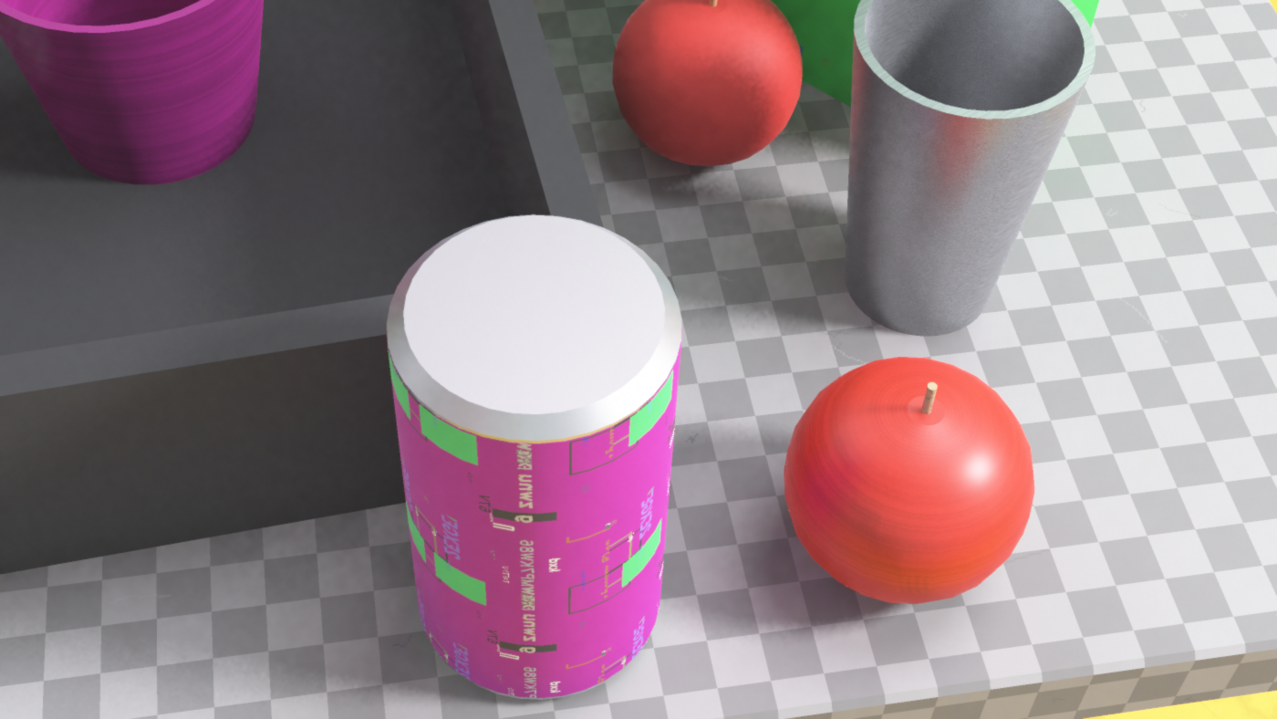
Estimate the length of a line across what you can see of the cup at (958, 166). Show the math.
Actual span ≈ 5.6 cm
Edge pixels: (849, 162), (1046, 170)
Span in pixels = √((1046 - 849)² + (170 - 162)²) = 197 px
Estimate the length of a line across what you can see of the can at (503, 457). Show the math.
Actual span ≈ 6.3 cm
Edge pixels: (400, 457), (671, 457)
Span in pixels = 671 - 400 = 271 px
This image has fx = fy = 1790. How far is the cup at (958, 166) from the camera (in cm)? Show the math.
Distance = focal length × actual span / span in pixels = 1790 × 5.6 / 197 = 50.9 cm
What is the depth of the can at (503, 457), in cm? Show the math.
Distance = focal length × actual span / span in pixels = 1790 × 6.3 / 271 = 41.6 cm
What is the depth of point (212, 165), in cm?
58.7
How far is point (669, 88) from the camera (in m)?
0.561
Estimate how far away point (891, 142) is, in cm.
49.4
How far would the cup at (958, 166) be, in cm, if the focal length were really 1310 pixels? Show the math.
Distance = focal length × actual span / span in pixels = 1310 × 5.6 / 197 = 37.2 cm
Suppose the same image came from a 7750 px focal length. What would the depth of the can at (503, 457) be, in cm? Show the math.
Distance = focal length × actual span / span in pixels = 7750 × 6.3 / 271 = 180.2 cm
